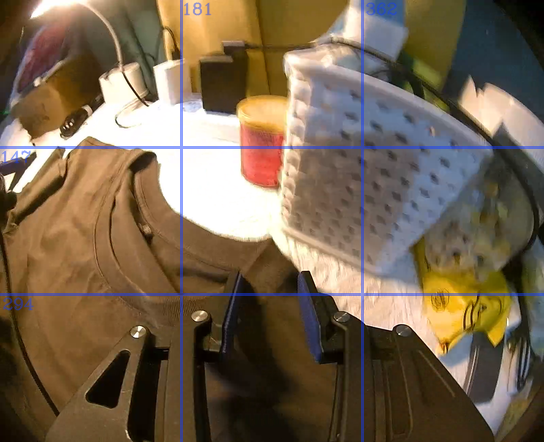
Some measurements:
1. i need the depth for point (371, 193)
about 3.4 in
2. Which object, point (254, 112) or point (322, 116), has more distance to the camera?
point (254, 112)
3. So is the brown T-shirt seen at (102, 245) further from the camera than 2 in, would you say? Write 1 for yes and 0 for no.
1
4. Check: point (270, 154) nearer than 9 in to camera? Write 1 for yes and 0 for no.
1
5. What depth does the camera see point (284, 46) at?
about 5.7 in
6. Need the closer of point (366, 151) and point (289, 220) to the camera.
point (366, 151)
